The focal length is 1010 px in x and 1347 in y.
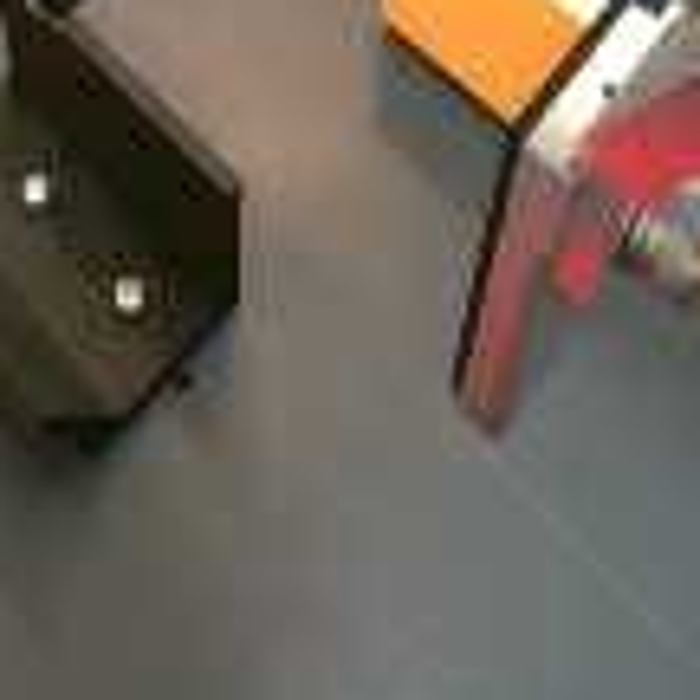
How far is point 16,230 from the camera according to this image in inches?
13.96

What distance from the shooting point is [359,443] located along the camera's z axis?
342 millimetres

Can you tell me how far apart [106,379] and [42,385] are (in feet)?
0.111

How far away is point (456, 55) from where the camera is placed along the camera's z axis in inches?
15.97

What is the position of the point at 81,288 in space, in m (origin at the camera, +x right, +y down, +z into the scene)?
(-0.095, -0.016, 0.347)

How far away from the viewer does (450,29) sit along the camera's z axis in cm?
40.2

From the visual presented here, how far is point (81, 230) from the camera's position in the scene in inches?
14.06

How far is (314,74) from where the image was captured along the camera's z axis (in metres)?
0.413

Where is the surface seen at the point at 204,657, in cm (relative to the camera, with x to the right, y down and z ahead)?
(-4.5, 7.0, 30.4)

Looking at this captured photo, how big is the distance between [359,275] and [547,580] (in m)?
0.104

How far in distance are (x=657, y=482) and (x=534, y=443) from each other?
40mm

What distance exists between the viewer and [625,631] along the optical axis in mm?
323

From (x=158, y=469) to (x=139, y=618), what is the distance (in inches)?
1.55

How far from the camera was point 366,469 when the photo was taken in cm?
33.7

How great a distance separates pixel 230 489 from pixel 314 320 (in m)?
0.059

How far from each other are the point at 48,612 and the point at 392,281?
5.91 inches

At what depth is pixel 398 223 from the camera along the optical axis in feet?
1.258

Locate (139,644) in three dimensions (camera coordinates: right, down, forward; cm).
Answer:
(-6.5, 6.8, 30.3)
